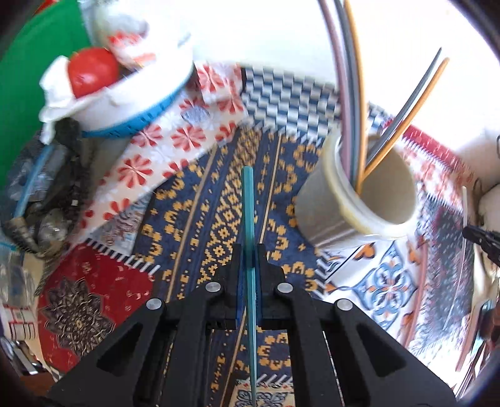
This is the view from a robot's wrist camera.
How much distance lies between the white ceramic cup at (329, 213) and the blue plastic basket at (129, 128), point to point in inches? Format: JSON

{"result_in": 9.0}

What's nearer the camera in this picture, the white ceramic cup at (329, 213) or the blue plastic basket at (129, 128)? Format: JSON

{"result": "white ceramic cup"}

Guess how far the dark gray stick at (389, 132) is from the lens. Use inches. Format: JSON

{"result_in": 4.6}

